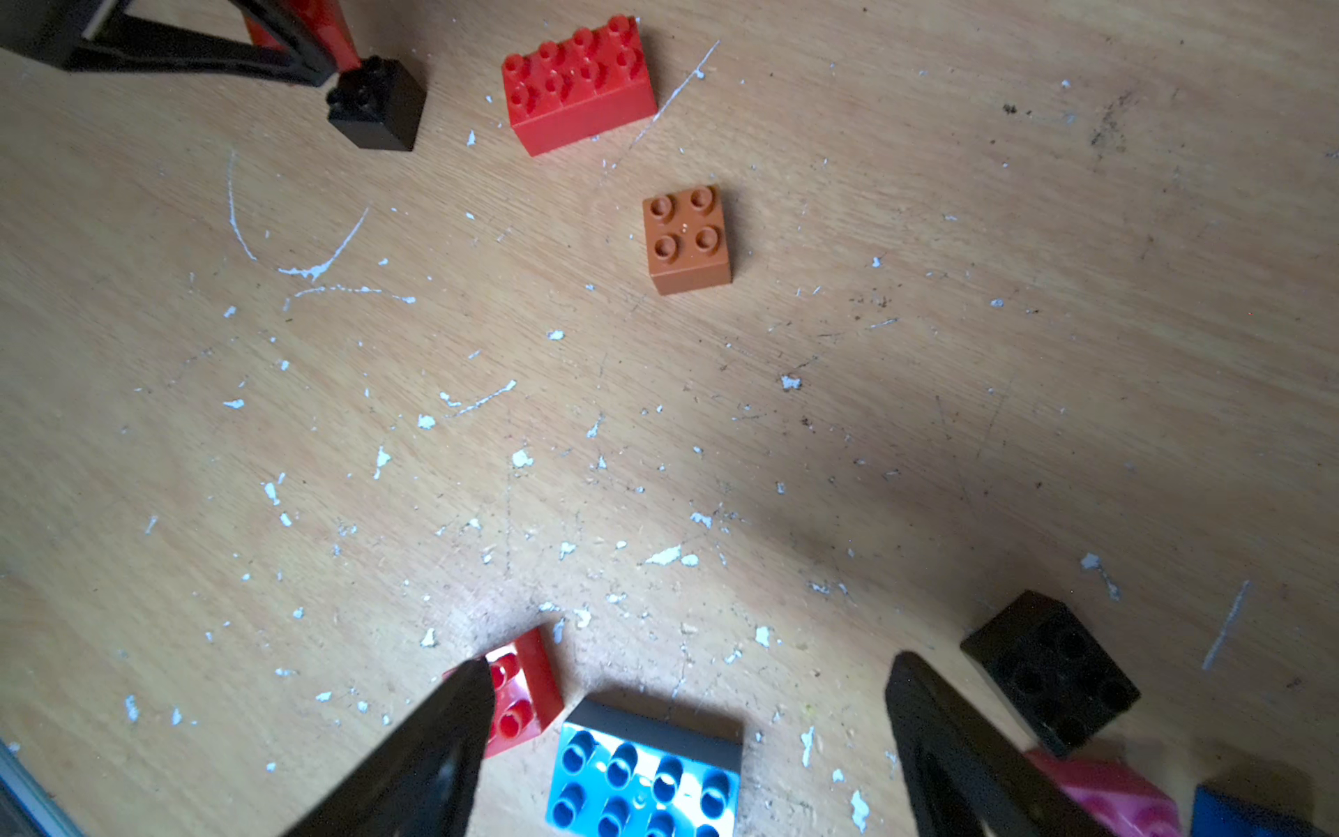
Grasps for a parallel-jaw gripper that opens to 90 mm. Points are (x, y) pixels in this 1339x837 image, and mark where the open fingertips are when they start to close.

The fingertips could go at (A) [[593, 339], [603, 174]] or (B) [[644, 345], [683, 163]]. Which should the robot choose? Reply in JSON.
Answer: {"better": "B", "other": "misses"}

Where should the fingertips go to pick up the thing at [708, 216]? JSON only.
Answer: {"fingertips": [[628, 262], [752, 236]]}

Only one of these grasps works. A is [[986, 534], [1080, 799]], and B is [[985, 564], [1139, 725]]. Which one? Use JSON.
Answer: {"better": "B", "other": "blocked"}

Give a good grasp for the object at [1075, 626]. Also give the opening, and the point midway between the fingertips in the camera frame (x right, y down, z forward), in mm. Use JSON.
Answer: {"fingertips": [[969, 720], [1100, 608]], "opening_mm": 56, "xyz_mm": [119, 78, 157]}

